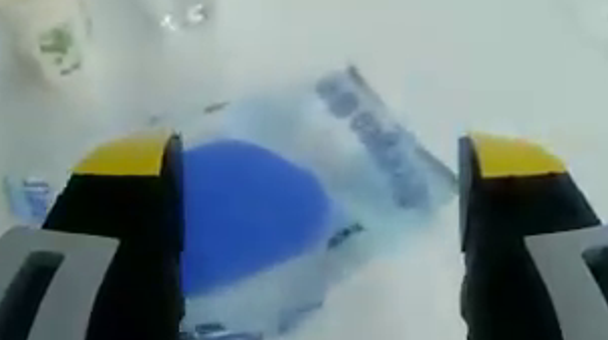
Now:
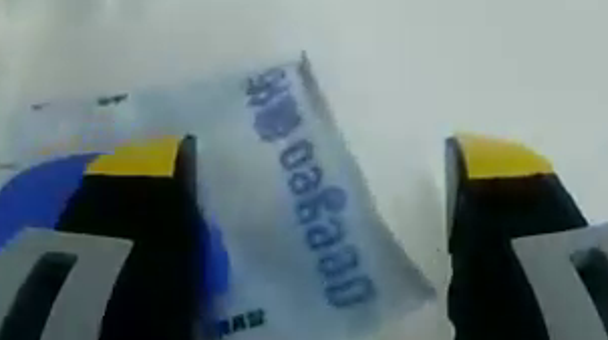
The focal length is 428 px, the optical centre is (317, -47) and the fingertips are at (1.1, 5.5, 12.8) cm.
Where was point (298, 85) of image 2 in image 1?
[353, 83]
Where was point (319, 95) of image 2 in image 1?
[369, 88]
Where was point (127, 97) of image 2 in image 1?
[227, 105]
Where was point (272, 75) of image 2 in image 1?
[332, 79]
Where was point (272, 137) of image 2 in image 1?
[342, 115]
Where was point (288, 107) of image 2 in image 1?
[349, 97]
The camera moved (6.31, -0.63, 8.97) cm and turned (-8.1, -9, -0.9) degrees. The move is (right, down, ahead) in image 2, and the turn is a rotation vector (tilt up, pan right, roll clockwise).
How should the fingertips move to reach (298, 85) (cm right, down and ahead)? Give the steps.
In image 1: (353, 83)
Lens distortion: small
Without the rotation = (353, 83) rotated by (8.1, 9, 0.9) degrees = (418, 23)
Disparity in x = 418 − 298 = 120 px
Pixels from centre = 418 − 317 = 101 px
Depth = (focal length × move right − pixels from centre × move ahead) / disparity = (428 × 6.31 − 101 × 8.97) / 120 = (2700.68 − 905.97) / 120 = 1794.71 / 120 = 15.0 cm
Right of the camera ≈ -0.7 cm
Down from the camera ≈ 4.8 cm
Offset = (right, down, depth) − fingertips = (-0.7, 4.8, 15.0) − (1.1, 5.5, 12.8) = (-1.8, -0.7, 2.2) cm
Between the fingers? no
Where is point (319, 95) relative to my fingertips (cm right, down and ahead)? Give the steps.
In image 1: (369, 88)
Lens distortion: small
Without the rotation = (369, 88) rotated by (8.1, 9, 0.9) degrees = (435, 28)
Disparity in x = 435 − 319 = 116 px
Pixels from centre = 435 − 317 = 118 px
Depth = (focal length × move right − pixels from centre × move ahead) / disparity = (428 × 6.31 − 118 × 8.97) / 116 = (2700.68 − 1058.46) / 116 = 1642.22 / 116 = 14.2 cm
Right of the camera ≈ 0.1 cm
Down from the camera ≈ 4.9 cm
Offset = (right, down, depth) − fingertips = (0.1, 4.9, 14.2) − (1.1, 5.5, 12.8) = (-1.0, -0.6, 1.4) cm
Between the fingers? maybe
